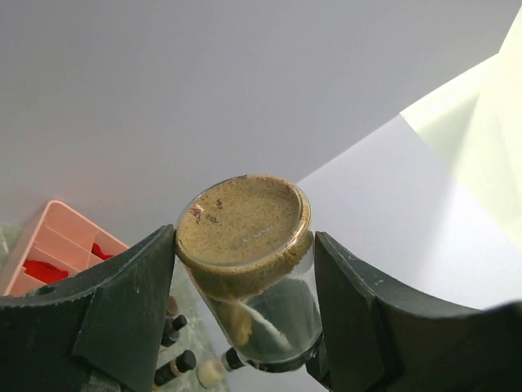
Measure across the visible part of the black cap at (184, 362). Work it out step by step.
True size ≈ 4.1 cm
Opposite edges: (177, 368), (194, 356)
Apparent size = √((194 − 177)² + (368 − 356)²) = 21 px
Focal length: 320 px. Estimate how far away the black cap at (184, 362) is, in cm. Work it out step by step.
Depth = focal length × true size / apparent size = 320 × 4.1 / 21 = 62.5 cm
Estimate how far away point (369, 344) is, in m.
0.072
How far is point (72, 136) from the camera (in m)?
0.538
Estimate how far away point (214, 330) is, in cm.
100.3
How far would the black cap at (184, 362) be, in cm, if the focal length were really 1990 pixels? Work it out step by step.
Depth = focal length × true size / apparent size = 1990 × 4.1 / 21 = 388.5 cm
